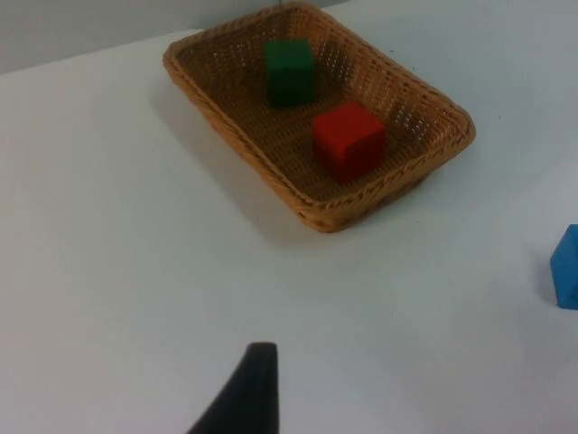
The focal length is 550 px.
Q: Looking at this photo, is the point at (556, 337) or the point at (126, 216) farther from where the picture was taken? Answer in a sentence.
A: From the camera's viewpoint, the farther of the point at (556, 337) and the point at (126, 216) is the point at (126, 216).
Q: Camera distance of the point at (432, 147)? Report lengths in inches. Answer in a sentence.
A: From where the picture was taken, the point at (432, 147) is about 21.3 inches away.
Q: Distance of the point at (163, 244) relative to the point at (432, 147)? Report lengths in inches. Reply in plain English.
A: Straight-line distance, the point at (432, 147) to the point at (163, 244): 10.7 inches.
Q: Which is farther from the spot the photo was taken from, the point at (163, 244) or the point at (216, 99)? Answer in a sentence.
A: Between the point at (163, 244) and the point at (216, 99), the one lying at greater depth is the point at (216, 99).
